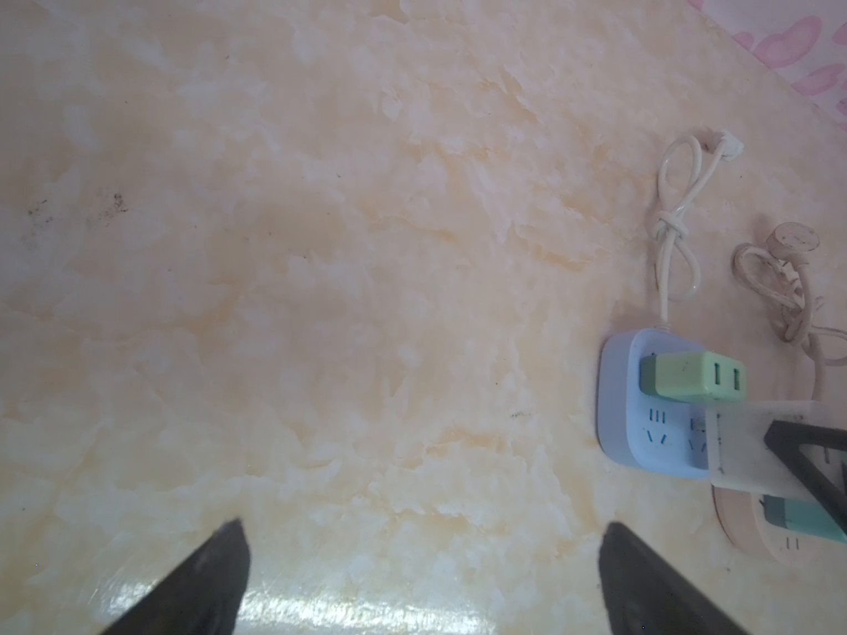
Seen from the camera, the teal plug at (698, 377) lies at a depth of 230 millimetres.
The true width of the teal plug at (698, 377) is 31 millimetres.
